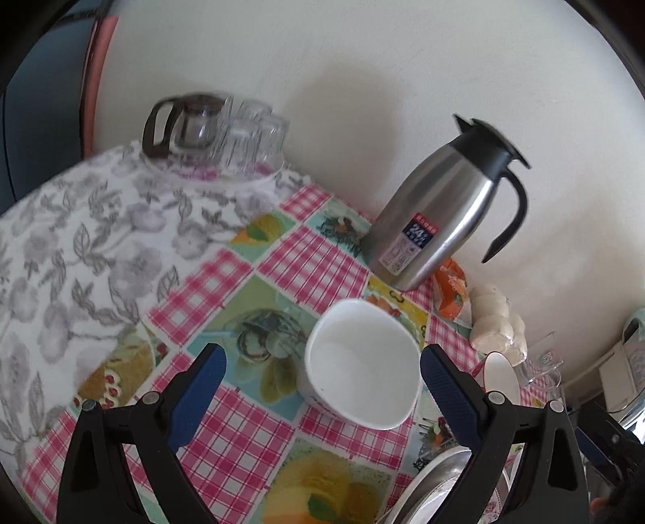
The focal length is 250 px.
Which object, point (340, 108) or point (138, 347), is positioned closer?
point (138, 347)

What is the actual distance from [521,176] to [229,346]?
53.2cm

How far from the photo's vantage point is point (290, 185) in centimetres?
42.2

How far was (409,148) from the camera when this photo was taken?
38.9 cm

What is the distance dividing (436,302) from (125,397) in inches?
16.78

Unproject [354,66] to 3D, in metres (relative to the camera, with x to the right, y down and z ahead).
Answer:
(0.061, -0.387, 0.329)

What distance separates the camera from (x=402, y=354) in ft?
0.72

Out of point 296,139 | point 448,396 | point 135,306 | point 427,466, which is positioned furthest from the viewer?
point 296,139

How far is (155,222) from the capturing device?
0.25 m

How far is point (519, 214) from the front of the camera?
24.5 cm

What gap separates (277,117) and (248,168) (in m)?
0.12

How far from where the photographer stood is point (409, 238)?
31.3cm

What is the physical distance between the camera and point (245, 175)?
359mm

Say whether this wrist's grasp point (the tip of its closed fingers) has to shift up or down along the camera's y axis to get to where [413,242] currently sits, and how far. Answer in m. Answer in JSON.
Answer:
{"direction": "up", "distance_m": 0.081}

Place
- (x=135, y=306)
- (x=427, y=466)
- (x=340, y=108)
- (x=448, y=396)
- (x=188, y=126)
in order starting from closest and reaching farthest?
(x=448, y=396)
(x=427, y=466)
(x=135, y=306)
(x=188, y=126)
(x=340, y=108)

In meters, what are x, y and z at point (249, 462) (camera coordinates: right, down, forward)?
(-0.058, 0.149, 0.152)

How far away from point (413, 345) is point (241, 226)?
0.25 m

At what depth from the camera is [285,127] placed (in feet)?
1.22

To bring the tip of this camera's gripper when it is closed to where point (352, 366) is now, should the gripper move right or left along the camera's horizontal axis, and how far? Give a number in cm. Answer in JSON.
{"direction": "right", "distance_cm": 3.3}

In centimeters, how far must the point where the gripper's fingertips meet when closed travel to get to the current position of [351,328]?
11.1

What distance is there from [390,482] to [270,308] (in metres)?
0.23

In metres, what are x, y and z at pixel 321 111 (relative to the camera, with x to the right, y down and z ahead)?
(0.000, -0.323, 0.404)

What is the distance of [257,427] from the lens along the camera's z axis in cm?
17.4

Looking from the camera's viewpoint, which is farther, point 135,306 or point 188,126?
point 188,126

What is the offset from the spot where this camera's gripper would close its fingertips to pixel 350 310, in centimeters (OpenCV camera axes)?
(2.6, -0.5, 9.2)

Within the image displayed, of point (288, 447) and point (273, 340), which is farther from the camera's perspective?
point (273, 340)

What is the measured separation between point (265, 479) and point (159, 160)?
17.16 inches
